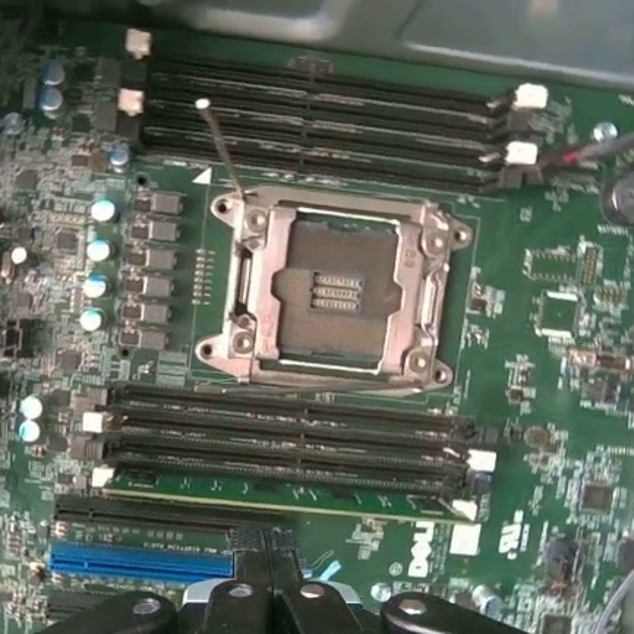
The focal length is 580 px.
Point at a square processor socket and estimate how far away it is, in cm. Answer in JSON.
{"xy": [337, 278], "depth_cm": 22.5}
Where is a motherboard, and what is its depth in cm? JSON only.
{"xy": [372, 337], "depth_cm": 22.7}
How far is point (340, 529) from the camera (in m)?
0.237
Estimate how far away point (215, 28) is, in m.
0.217
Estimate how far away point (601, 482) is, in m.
0.240
